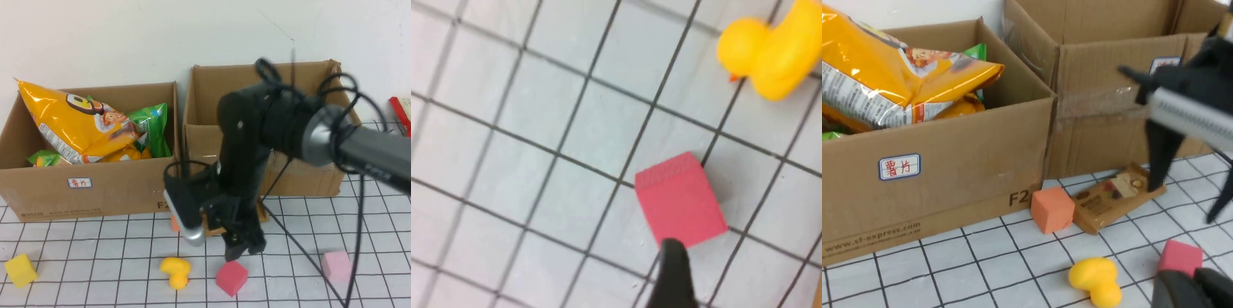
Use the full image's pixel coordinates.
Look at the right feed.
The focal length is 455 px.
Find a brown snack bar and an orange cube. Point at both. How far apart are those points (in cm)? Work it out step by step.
Brown snack bar: pixel (1115, 198), depth: about 55.1 cm
Orange cube: pixel (1052, 209), depth: about 50.6 cm
Offset in the image plane: about 8.1 cm
Depth offset = 55.1 - 50.6 = 4.5 cm
Straight-line distance = sqrt(offset in the image plane^2 + depth offset^2) = sqrt(8.1^2 + 4.5^2) = 9.3 cm
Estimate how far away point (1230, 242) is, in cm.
52.9
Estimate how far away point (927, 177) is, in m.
0.443
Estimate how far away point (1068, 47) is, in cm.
47.0
